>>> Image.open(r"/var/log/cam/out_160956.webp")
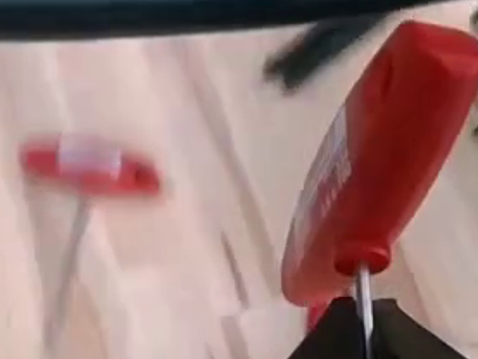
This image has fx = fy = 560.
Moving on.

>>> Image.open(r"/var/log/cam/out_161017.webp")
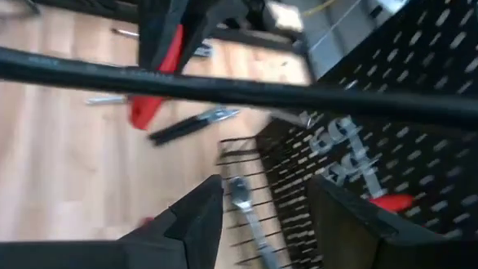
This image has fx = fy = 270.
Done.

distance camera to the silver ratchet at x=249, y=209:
43.6 cm.
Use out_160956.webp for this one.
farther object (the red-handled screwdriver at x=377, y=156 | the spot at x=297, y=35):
The spot at x=297, y=35.
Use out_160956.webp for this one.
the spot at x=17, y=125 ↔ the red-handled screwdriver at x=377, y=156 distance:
29.8 cm.
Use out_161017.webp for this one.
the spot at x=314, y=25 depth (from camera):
226.8 cm.
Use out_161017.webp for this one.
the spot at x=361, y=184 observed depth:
30.7 cm.
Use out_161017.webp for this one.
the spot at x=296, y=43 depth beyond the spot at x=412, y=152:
47.0 cm.
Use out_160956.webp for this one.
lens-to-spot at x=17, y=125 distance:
35.2 cm.
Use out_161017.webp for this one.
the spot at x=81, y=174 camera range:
38.5 cm.
